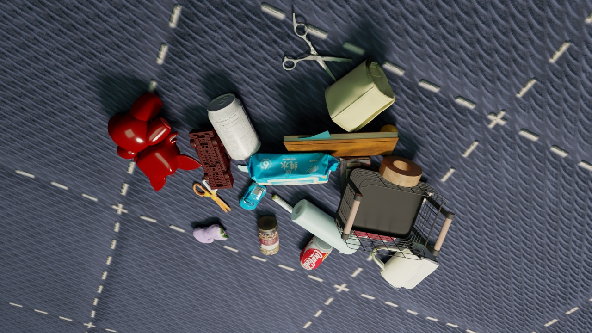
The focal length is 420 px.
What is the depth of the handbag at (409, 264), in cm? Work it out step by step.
Edges: (372, 258), (438, 265)
Real span ≈ 18.9 cm
Apparent span = sqrt((438 - 372)^2 + (265 - 258)^2) = 66 px
Depth = focal length * real span / apparent span = 420 * 18.9 / 66 = 120.3 cm
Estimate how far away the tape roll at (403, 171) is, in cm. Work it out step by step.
Edges: (380, 164), (420, 178)
Real span ≈ 9.7 cm
Apparent span = sqrt((420 - 380)^2 + (178 - 164)^2) = 42 px
Depth = focal length * real span / apparent span = 420 * 9.7 / 42 = 97.0 cm
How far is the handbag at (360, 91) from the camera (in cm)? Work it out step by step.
Edges: (330, 117), (386, 77)
Real span ≈ 13.8 cm
Apparent span = sqrt((386 - 330)^2 + (117 - 77)^2) = 69 px
Depth = focal length * real span / apparent span = 420 * 13.8 / 69 = 84.0 cm
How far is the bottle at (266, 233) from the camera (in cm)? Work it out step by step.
Edges: (266, 215), (270, 255)
Real span ≈ 11.1 cm
Apparent span = sqrt((270 - 266)^2 + (255 - 215)^2) = 40 px
Depth = focal length * real span / apparent span = 420 * 11.1 / 40 = 116.5 cm
